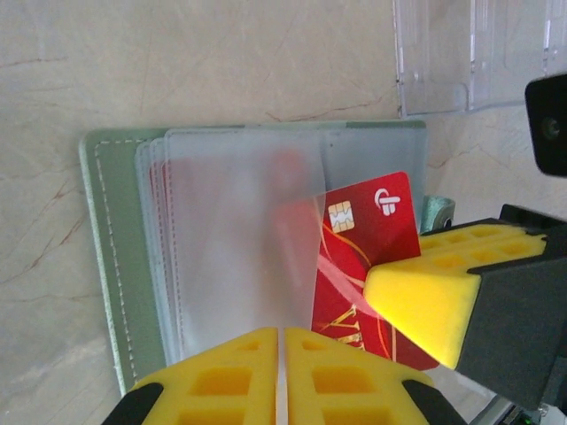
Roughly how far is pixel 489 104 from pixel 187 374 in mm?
258

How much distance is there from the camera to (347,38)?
0.476 ft

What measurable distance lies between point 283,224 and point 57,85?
0.255 feet

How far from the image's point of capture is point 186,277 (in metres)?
0.108

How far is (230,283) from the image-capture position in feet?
0.384

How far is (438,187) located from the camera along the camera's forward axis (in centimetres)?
21.1

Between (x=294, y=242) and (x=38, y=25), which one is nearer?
(x=38, y=25)

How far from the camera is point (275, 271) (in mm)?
125

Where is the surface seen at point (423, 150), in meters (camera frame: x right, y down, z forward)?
(0.078, -0.034, 0.187)

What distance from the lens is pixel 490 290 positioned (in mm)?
111

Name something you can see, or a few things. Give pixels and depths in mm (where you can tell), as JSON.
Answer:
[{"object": "desk", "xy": [177, 62], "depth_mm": 104}, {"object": "clear tray", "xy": [443, 62]}, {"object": "red card", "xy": [372, 230], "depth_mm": 131}, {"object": "open holder", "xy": [106, 266], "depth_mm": 100}]

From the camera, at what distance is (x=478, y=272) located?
4.44 inches

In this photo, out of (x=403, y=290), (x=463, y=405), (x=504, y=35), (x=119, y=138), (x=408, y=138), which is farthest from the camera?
(x=463, y=405)

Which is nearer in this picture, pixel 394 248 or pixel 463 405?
pixel 394 248

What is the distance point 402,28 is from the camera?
0.544 feet

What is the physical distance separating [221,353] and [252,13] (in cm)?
10.6

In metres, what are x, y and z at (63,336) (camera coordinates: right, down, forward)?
(-0.060, 0.034, 0.096)

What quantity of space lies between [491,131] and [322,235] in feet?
0.624
